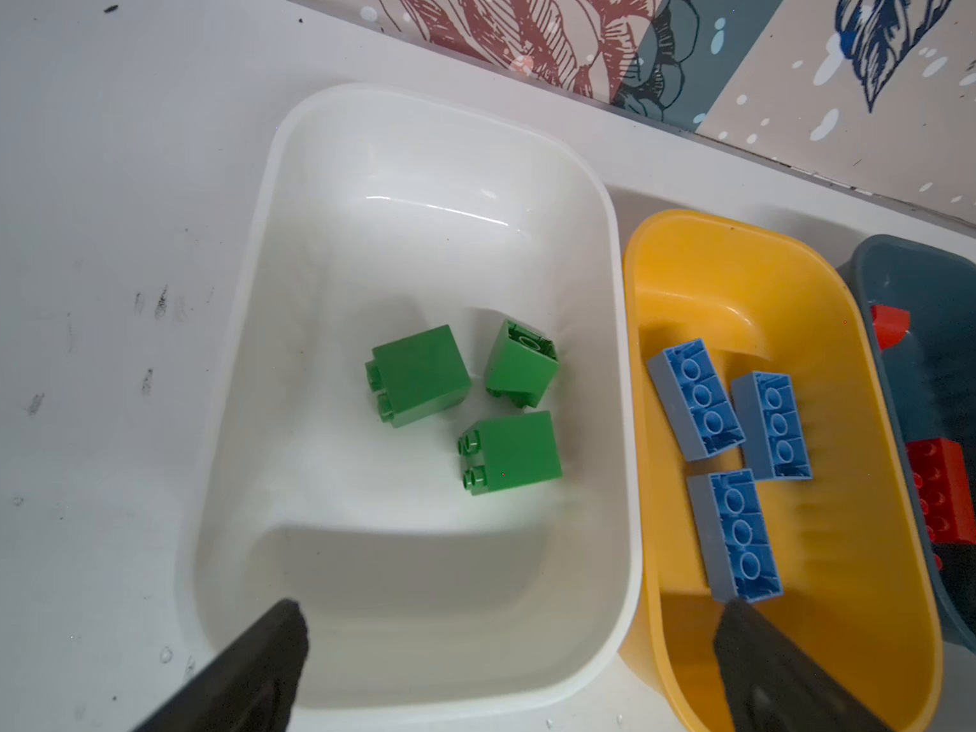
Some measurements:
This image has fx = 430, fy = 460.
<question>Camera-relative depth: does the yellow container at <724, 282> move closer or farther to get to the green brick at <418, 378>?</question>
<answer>Closer</answer>
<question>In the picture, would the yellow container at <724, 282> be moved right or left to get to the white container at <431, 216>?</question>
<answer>Left</answer>
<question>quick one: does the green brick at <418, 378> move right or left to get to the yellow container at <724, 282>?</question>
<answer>Right</answer>
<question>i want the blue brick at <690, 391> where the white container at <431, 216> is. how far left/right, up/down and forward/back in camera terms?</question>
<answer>Left 15.6 centimetres, up 10.0 centimetres and forward 0.5 centimetres</answer>
